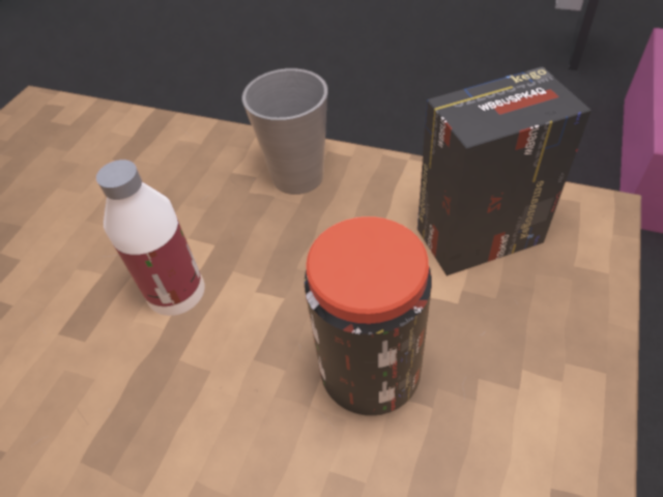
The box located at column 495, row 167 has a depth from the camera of 42.4 centimeters.
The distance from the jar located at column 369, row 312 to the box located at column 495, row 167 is 17.7 centimeters.
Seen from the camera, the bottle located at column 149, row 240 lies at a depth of 43.4 centimeters.
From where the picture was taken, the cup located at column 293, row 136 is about 52.8 centimeters away.
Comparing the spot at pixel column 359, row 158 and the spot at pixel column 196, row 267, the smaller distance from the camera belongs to the spot at pixel column 196, row 267.
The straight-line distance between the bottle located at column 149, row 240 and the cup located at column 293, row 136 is 17.6 centimeters.
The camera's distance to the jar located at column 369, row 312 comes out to 32.2 centimeters.
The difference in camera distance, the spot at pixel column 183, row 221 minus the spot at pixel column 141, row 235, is 16.0 centimeters.
